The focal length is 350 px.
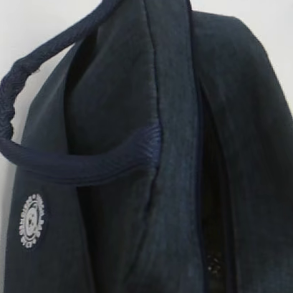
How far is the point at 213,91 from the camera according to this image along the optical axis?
20.9 centimetres

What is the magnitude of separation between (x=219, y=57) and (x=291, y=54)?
457 millimetres

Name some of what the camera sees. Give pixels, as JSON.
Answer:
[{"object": "bag", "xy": [181, 155]}]

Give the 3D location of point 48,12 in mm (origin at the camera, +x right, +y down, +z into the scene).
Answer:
(-132, -182, 468)

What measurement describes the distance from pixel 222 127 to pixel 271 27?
19.72 inches

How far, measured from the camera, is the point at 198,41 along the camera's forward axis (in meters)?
0.207

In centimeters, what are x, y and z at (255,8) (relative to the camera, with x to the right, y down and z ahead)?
(19.7, -25.2, 65.4)

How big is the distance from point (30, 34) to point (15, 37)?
0.021m

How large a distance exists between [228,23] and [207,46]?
2.3 cm

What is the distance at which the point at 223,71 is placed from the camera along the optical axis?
0.679 feet

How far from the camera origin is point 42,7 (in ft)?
1.537

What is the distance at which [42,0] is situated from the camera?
0.478m

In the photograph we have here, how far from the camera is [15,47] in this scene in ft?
1.345

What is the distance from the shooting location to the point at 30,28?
43.8cm

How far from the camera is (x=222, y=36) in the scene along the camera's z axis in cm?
20.9
